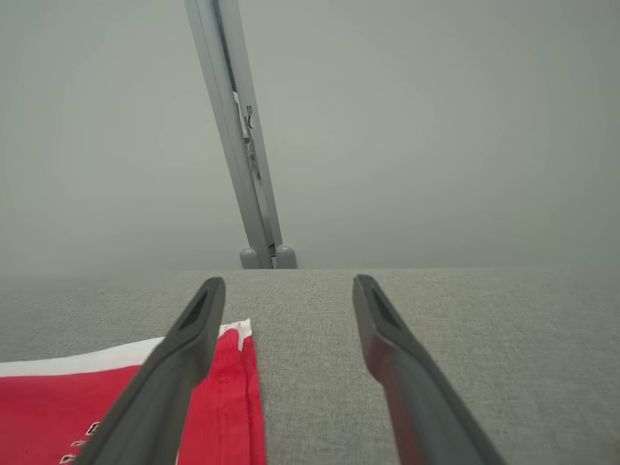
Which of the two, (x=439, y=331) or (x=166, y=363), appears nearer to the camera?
(x=166, y=363)

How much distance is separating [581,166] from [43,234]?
3.615 feet

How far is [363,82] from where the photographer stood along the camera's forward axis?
1.605 ft

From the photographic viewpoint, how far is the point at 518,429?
0.532 feet

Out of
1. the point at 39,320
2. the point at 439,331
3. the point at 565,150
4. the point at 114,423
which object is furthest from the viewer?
the point at 565,150

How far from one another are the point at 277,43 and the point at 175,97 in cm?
19.2

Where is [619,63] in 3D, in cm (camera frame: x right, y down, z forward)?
(38.8, -21.2, 42.1)

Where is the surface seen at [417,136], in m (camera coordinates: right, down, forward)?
(0.162, -0.145, 0.509)

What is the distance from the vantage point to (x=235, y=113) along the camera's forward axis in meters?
0.54

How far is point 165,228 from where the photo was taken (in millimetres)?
673

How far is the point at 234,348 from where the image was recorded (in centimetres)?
20.5

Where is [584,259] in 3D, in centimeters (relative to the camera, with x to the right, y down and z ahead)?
(45.4, 4.5, 54.7)

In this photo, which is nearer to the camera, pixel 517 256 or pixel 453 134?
pixel 453 134

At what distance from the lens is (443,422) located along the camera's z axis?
5.8cm

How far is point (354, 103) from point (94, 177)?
1.780 ft

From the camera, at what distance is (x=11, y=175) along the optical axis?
2.225 ft

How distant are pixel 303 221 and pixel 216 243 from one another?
0.653 ft

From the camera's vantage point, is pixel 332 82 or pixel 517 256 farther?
pixel 517 256

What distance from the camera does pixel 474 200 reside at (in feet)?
1.77

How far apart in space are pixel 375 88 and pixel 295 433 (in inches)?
18.31

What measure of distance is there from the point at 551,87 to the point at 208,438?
560 mm

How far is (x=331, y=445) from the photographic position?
0.16m

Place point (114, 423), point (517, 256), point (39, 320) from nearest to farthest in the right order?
point (114, 423), point (39, 320), point (517, 256)
